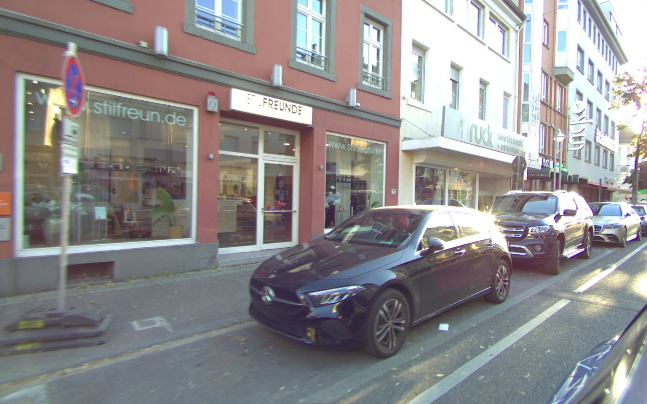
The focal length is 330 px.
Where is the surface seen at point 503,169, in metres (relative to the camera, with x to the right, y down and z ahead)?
(7.84, -1.20, 14.25)

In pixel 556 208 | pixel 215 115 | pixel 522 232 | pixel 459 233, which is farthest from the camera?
pixel 556 208

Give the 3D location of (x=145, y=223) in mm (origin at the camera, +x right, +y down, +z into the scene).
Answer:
(-4793, 679, 9234)

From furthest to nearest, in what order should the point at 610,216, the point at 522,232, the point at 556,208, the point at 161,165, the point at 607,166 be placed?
the point at 607,166
the point at 610,216
the point at 161,165
the point at 556,208
the point at 522,232

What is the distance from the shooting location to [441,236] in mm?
4523

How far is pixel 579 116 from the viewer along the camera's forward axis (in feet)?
71.6

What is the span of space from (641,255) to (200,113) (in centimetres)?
1180

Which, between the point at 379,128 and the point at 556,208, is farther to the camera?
the point at 379,128

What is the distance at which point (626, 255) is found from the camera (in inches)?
365

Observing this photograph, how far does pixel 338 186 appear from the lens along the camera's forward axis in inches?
396

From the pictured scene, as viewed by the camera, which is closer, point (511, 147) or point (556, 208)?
point (556, 208)

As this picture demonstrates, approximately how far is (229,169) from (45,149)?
30.8ft

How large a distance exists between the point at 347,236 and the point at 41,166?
846 centimetres

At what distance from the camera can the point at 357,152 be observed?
36.9 ft

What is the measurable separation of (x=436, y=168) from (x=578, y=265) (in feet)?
18.2

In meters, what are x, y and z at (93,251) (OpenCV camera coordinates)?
(-3.54, 0.80, 5.24)

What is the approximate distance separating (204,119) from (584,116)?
1148 inches

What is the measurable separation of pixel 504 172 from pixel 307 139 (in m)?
10.5

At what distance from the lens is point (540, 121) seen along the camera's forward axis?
17.2 meters

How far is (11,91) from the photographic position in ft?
15.1

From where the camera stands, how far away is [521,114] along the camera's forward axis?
1658cm

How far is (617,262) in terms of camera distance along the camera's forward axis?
8.22 m
